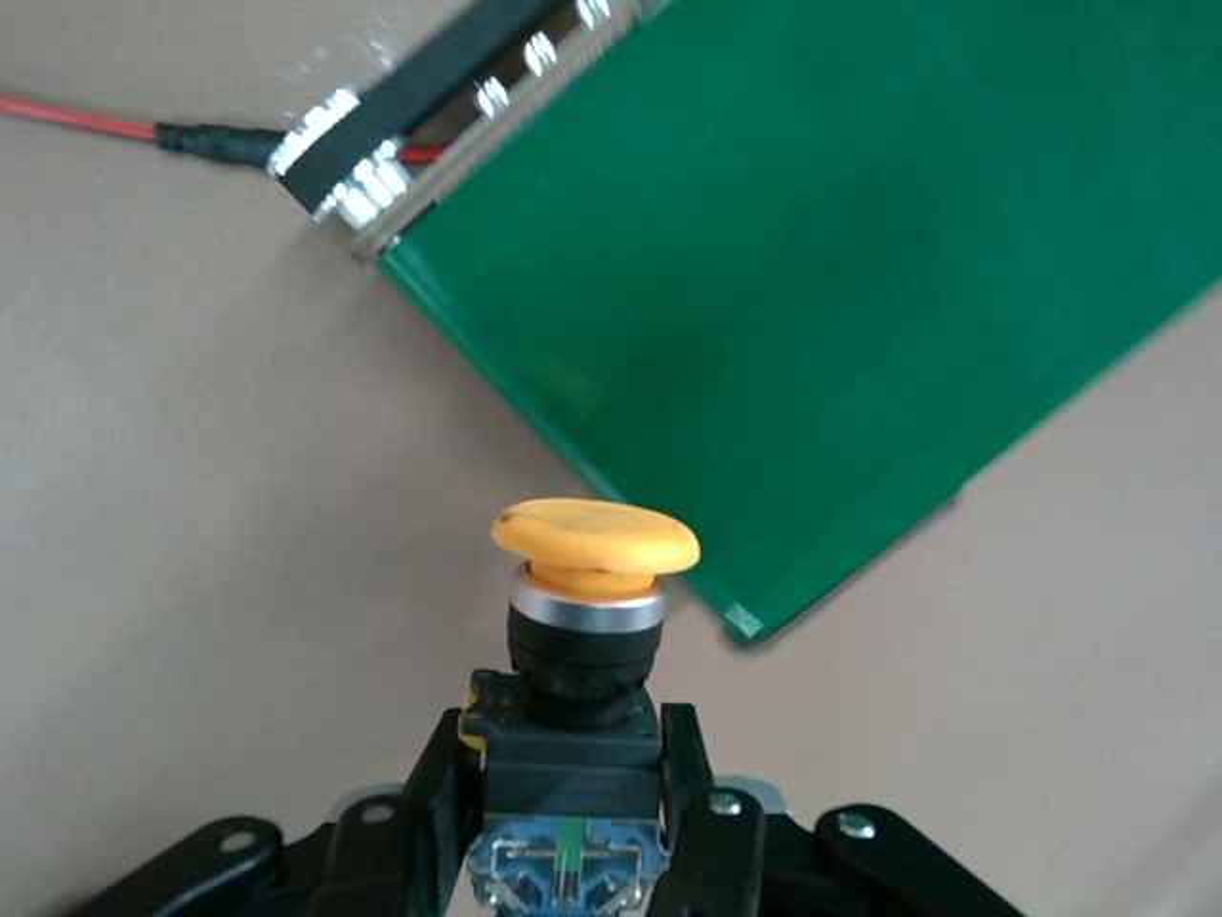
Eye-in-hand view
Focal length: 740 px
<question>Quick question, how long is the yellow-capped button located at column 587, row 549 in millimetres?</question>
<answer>Approx. 36 millimeters</answer>
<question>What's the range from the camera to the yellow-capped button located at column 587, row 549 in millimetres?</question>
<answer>Approx. 124 millimeters</answer>
